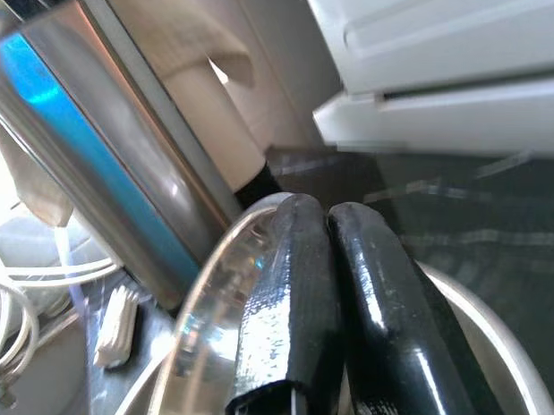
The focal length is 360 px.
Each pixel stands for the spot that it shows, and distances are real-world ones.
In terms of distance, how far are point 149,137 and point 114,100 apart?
1.39 inches

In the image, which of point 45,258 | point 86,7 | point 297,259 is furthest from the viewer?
point 45,258

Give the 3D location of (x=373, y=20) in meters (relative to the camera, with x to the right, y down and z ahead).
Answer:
(0.098, -0.189, 0.356)

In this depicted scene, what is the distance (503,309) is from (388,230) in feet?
0.44

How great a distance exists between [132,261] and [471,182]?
0.27m

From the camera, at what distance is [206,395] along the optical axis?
0.19m

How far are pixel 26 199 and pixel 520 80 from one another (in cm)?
43.2

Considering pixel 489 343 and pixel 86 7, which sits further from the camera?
pixel 86 7

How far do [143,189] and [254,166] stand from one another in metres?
0.17

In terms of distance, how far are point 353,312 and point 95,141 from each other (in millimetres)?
238

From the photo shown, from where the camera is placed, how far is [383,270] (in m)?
0.06

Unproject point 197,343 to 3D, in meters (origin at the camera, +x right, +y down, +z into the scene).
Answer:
(-0.044, 0.076, 0.200)

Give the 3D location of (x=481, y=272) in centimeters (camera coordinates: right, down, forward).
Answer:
(11.1, 3.5, 19.4)

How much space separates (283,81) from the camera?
1.986 ft

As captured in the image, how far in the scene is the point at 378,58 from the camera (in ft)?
1.26

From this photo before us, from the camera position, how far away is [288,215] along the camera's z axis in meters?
0.08

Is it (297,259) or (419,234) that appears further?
(419,234)

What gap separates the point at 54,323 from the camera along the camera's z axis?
423mm

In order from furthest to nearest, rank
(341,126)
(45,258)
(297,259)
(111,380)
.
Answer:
(341,126)
(45,258)
(111,380)
(297,259)

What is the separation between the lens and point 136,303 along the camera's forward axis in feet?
1.11

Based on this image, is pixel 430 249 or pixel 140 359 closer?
pixel 430 249

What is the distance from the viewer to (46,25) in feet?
0.69

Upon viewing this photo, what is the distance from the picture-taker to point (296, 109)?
2.060 feet
